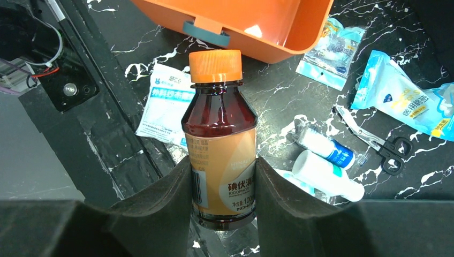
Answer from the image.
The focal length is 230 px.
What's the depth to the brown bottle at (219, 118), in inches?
Roughly 4.6 inches.
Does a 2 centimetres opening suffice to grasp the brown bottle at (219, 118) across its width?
Nope.
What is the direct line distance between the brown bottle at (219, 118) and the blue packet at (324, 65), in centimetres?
Roughly 30.8 centimetres.
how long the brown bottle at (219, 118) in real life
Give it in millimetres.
Roughly 97 millimetres.
